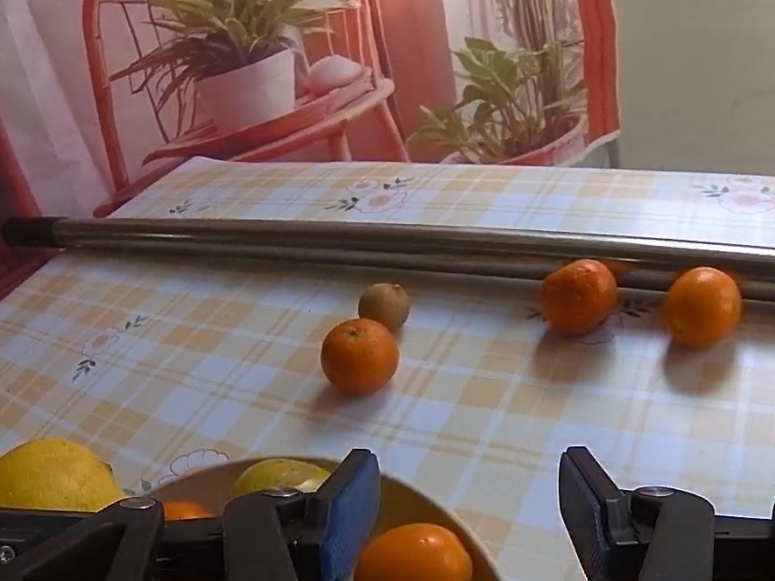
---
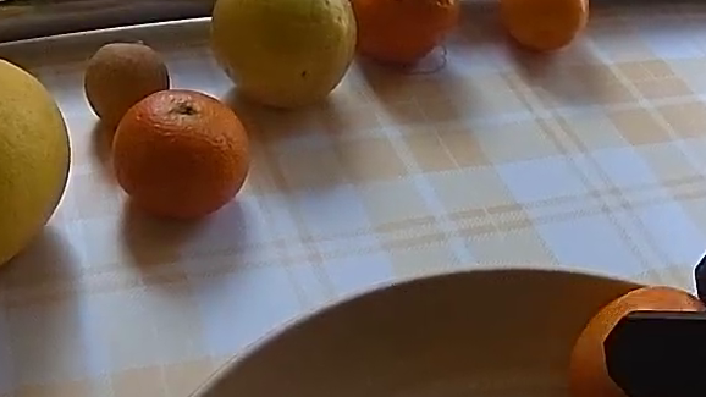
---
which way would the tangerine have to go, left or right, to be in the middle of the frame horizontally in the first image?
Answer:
left
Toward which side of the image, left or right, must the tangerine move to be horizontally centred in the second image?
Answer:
right
